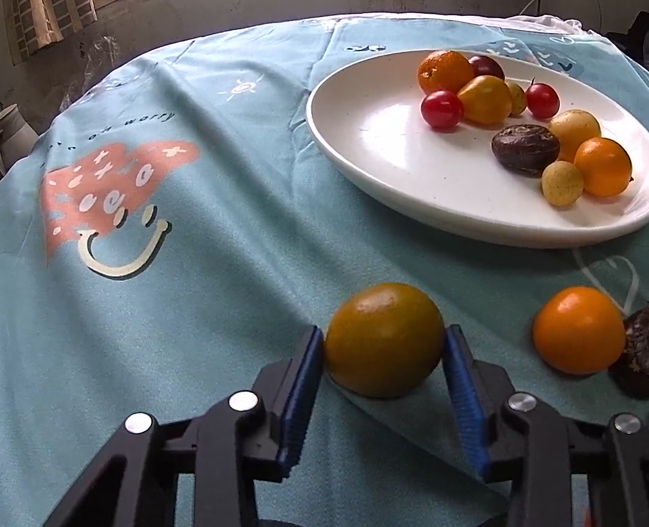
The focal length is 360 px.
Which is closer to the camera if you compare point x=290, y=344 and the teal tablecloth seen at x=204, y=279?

point x=290, y=344

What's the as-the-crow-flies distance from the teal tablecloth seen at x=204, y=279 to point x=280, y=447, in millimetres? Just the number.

118

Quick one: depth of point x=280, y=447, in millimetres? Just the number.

74

